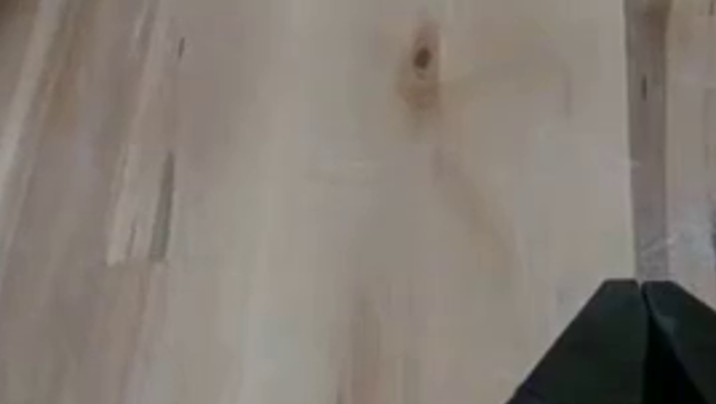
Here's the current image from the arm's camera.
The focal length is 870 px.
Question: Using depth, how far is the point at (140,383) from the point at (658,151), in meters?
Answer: 0.125

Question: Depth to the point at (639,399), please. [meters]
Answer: 0.070

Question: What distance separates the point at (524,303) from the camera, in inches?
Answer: 6.8

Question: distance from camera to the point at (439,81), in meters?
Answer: 0.200

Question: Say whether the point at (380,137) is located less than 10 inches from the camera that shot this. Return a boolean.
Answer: true

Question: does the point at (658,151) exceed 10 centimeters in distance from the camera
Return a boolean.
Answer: true

